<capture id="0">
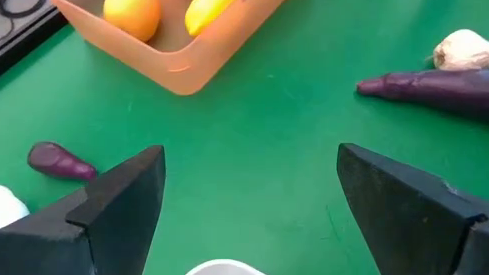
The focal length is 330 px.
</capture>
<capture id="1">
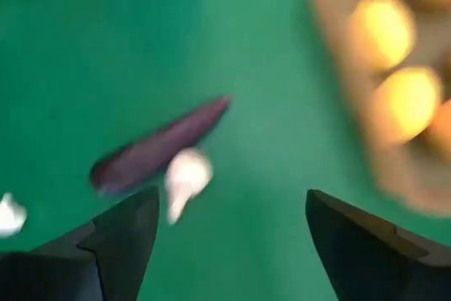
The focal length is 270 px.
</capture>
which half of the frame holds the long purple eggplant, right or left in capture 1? left
